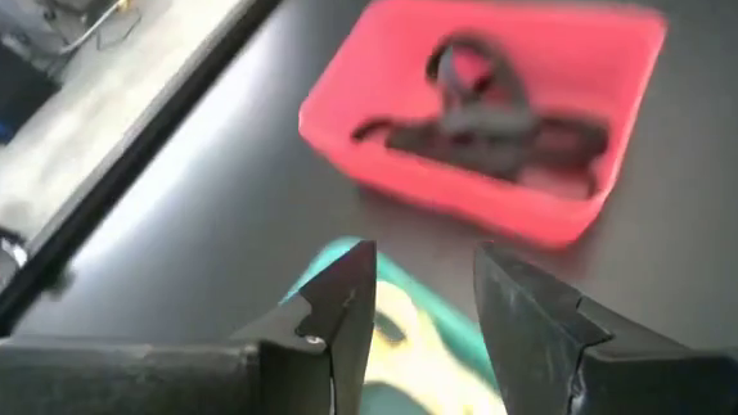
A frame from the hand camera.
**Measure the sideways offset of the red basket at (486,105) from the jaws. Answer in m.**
right by 0.062 m

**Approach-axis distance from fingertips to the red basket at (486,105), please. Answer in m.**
0.176 m

